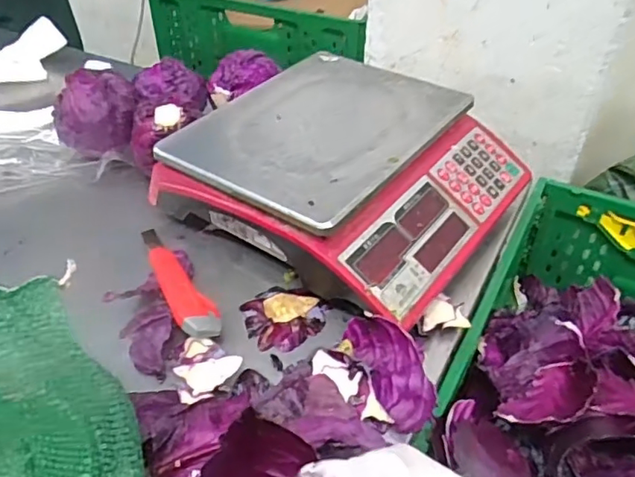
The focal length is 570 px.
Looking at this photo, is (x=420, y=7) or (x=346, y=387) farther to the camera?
(x=420, y=7)

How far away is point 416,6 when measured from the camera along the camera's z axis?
1.126 m

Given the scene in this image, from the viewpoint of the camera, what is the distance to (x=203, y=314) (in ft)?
1.680

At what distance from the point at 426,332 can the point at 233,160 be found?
0.256 m

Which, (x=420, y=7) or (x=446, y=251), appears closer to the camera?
(x=446, y=251)

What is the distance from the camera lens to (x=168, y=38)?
147.0 centimetres

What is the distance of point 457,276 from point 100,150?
448 mm

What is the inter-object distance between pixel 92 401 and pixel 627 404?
441 mm

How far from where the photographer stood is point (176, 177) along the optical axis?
0.582m

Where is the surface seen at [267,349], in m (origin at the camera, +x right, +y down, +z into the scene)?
(-0.045, 0.100, 0.512)

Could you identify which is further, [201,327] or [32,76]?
[32,76]

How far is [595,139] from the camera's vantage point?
67.26 inches

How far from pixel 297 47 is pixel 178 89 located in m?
0.655

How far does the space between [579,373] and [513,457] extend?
0.352ft

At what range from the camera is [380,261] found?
512 mm

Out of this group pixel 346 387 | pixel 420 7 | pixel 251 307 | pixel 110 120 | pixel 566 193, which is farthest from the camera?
pixel 420 7

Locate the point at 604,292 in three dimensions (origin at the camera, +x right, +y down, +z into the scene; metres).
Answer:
(0.324, 0.061, 0.638)

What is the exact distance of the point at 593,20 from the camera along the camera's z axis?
996 millimetres

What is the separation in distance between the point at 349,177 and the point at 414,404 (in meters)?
0.209

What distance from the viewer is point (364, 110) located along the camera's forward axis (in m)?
0.639

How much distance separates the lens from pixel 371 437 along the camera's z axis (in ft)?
1.439

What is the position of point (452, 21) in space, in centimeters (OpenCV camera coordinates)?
(26.6, -42.9, 112.1)

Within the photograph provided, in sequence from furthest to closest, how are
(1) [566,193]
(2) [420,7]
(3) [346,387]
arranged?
(2) [420,7], (1) [566,193], (3) [346,387]
